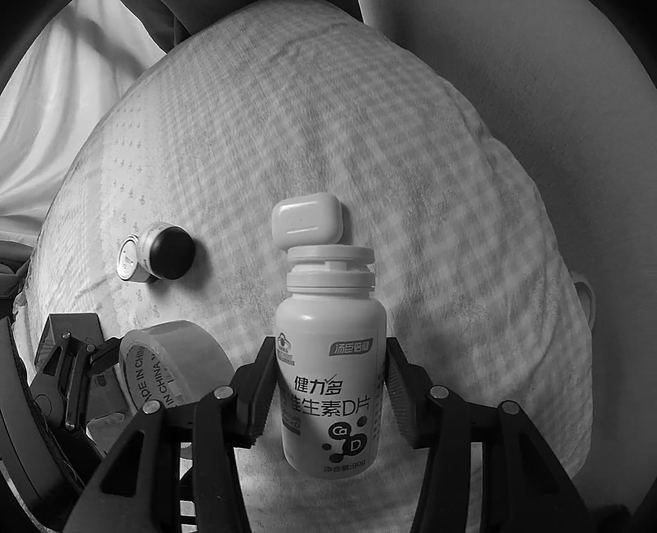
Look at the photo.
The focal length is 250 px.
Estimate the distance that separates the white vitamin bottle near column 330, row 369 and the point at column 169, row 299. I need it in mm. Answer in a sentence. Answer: It's about 216 mm.
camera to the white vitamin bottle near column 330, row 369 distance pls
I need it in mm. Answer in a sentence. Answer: The camera is 81 mm from the white vitamin bottle near column 330, row 369.
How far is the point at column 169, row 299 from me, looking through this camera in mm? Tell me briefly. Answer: Estimated at 221 mm.
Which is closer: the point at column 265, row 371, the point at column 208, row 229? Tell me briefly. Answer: The point at column 265, row 371, it seems.
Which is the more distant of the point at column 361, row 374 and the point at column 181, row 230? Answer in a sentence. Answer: The more distant is the point at column 181, row 230.
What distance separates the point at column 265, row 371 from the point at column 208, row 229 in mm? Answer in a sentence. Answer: I'd say 172 mm.
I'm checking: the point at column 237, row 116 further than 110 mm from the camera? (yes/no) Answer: Yes
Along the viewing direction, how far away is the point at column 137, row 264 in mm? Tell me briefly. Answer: Estimated at 194 mm.
